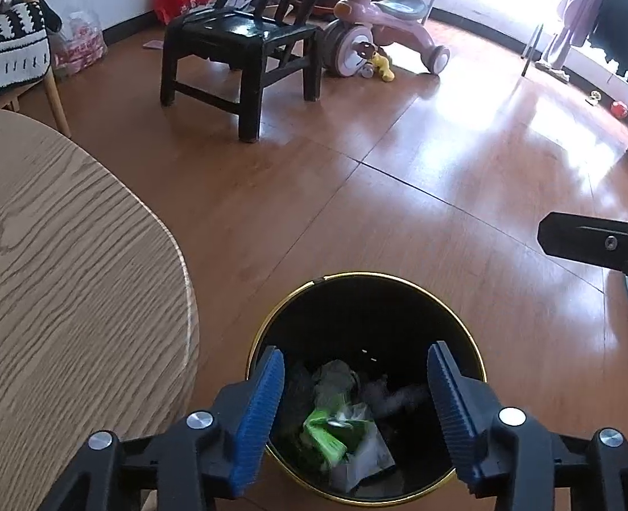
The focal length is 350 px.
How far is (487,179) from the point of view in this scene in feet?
3.168

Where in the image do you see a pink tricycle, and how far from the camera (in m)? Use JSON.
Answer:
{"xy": [384, 20], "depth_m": 1.121}

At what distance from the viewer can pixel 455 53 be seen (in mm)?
1767

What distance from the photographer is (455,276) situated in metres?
0.727

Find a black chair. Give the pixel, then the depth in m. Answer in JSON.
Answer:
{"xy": [243, 37], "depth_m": 0.764}

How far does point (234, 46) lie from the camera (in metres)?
0.773

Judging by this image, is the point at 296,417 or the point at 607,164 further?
the point at 607,164

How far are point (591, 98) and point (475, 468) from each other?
10.266 feet

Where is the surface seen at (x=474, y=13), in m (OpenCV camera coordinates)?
(1.274, -2.058, 2.188)

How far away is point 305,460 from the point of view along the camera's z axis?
440mm

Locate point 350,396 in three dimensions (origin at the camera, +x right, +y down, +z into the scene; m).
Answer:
(0.051, 0.207, 0.483)

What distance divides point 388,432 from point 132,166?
2.859 feet

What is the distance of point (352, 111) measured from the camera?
1.092 meters

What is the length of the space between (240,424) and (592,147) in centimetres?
204.9

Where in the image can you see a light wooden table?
(9, 294)

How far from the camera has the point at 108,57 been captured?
130.6 cm

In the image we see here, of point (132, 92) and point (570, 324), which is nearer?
point (570, 324)

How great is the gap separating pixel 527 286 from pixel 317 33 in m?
0.906

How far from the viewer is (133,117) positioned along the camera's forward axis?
98.0 centimetres

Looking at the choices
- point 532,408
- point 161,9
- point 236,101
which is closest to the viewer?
point 532,408
